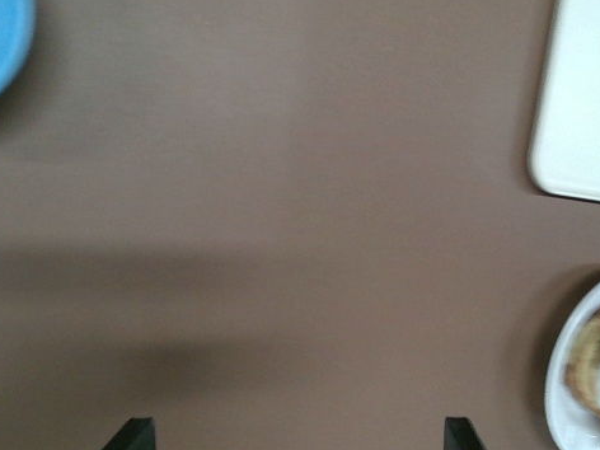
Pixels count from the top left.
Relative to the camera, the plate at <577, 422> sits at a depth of 49 cm.
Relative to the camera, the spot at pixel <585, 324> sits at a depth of 47 cm.
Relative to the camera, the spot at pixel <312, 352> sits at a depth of 40 cm.
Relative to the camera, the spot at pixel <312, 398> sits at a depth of 40 cm.
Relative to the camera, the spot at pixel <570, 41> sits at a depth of 43 cm.
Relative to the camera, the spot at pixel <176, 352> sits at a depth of 36 cm.
